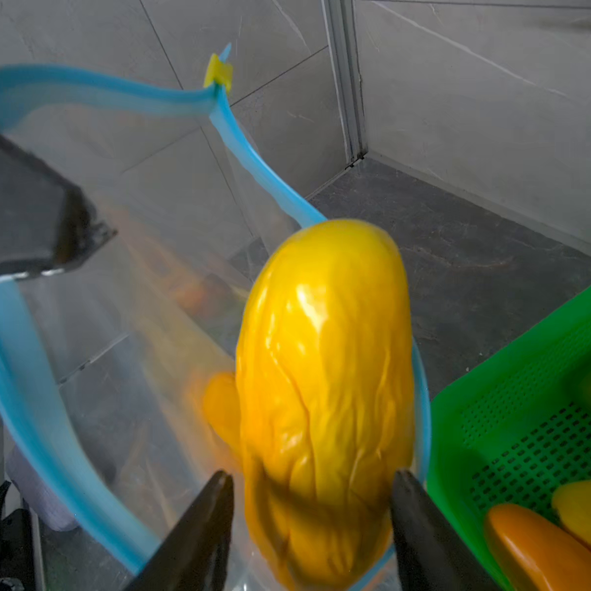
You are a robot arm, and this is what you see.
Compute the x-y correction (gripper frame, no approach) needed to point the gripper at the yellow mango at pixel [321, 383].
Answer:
Right: 0.0 inches; up: 1.3 inches.
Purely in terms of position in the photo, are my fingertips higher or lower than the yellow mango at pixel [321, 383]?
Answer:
Lower.
